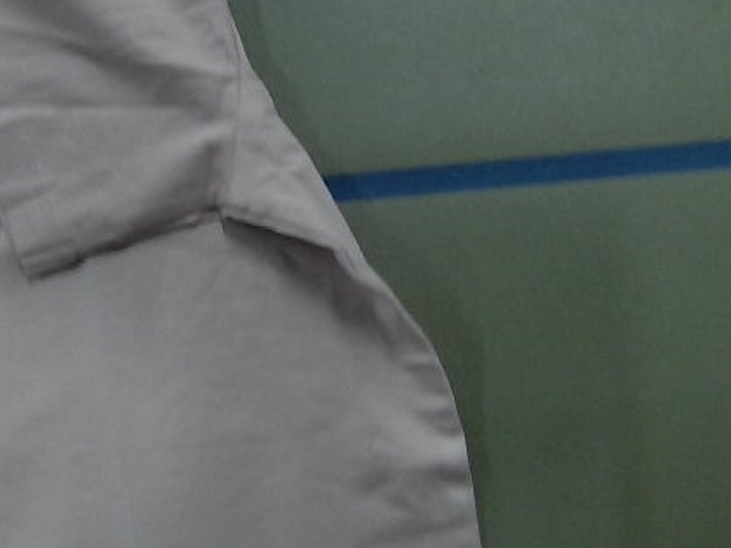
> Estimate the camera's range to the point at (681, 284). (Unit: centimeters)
26.8 centimeters.
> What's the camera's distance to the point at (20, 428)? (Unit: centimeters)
27.5 centimeters.
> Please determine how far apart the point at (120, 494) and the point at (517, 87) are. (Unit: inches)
7.6 inches.
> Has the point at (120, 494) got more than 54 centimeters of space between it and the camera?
No.
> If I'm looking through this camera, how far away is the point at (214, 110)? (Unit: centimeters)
27.0 centimeters.
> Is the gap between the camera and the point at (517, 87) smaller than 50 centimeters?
Yes.
